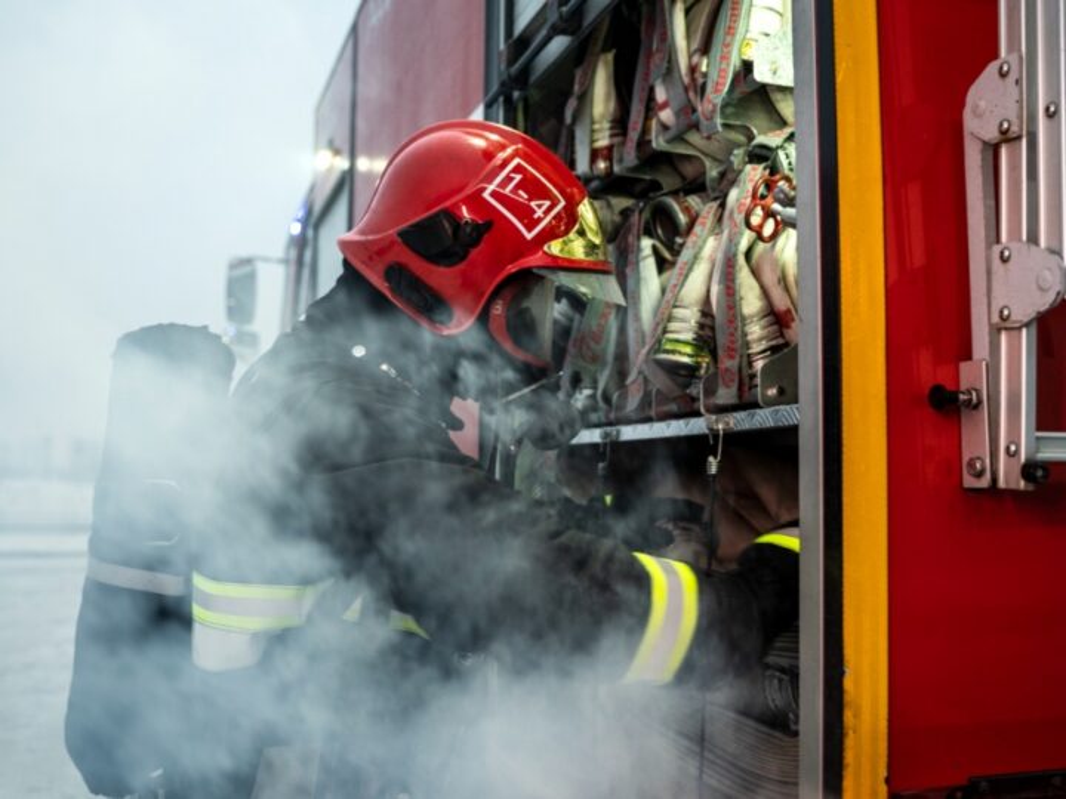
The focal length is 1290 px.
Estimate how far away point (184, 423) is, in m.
1.543
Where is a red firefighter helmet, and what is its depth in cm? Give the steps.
Location: (477, 227)
Opposite edges: (344, 236), (598, 230)
Span in pixels = √((598 - 344)² + (236 - 230)²) = 254 px
Actual span ≈ 30.8 cm
Distance = focal length · actual span / span in pixels = 1290 · 30.8 / 254 = 156.4 cm
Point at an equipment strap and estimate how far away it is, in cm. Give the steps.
Location: (729, 292)
Opposite edges: (726, 404), (749, 164)
Span in pixels = √((749 - 726)² + (404 - 164)²) = 241 px
Actual span ≈ 30.0 cm
Distance = focal length · actual span / span in pixels = 1290 · 30.0 / 241 = 160.6 cm
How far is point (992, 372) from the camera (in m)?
1.144
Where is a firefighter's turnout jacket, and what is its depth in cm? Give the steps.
Location: (418, 567)
Opposite edges: (205, 531), (791, 625)
Span in pixels = √((791 - 205)² + (625 - 531)²) = 593 px
Actual span ≈ 61.0 cm
Distance = focal length · actual span / span in pixels = 1290 · 61.0 / 593 = 132.7 cm
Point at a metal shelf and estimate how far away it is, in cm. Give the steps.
Location: (698, 426)
Opposite edges: (570, 441), (798, 415)
Span in pixels = √((798 - 570)² + (441 - 415)²) = 229 px
Actual span ≈ 26.8 cm
Distance = focal length · actual span / span in pixels = 1290 · 26.8 / 229 = 151.0 cm
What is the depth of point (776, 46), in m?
1.593
